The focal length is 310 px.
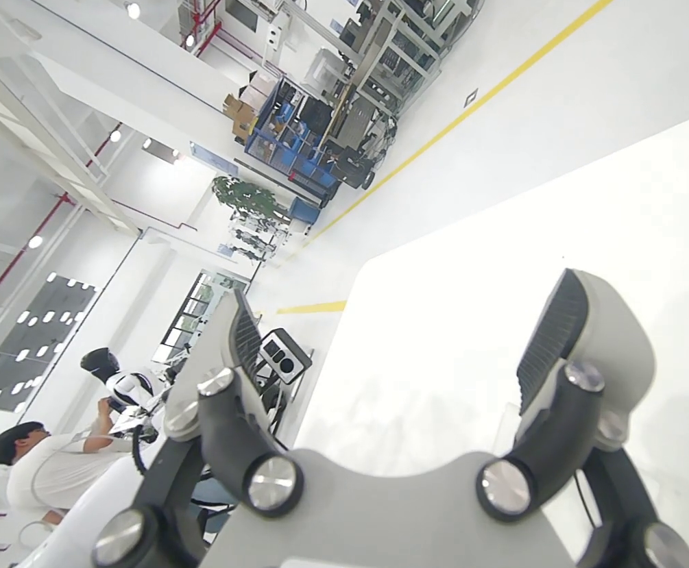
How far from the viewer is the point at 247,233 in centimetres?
667.7

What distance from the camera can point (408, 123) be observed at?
130.85 inches

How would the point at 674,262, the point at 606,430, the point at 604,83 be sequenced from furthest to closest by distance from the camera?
1. the point at 604,83
2. the point at 674,262
3. the point at 606,430

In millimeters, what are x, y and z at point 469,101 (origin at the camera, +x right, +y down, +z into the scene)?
(968, -1414, 2154)

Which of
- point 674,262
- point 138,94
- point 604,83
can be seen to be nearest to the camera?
point 674,262

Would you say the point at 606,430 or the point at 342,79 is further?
the point at 342,79

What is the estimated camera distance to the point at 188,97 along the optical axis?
4808mm

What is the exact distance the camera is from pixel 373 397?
1.473 ft

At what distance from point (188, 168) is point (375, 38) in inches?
187.86

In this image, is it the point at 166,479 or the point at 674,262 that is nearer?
the point at 166,479

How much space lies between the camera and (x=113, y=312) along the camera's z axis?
639.8 cm

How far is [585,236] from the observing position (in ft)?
0.783

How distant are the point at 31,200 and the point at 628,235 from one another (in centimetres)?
772.7

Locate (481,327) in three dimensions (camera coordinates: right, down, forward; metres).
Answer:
(0.149, 0.047, 0.312)

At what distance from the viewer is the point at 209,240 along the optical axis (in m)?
6.867

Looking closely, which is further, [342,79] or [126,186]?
[126,186]

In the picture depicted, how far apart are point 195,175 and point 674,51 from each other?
7199 millimetres

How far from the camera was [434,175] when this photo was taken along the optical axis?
2.210m

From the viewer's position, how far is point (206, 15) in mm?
5475

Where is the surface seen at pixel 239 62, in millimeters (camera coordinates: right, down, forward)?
(-1890, -4149, 5845)

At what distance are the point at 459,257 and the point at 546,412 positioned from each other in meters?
0.363

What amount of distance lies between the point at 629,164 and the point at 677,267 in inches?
4.38

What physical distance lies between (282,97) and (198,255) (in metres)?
3.763
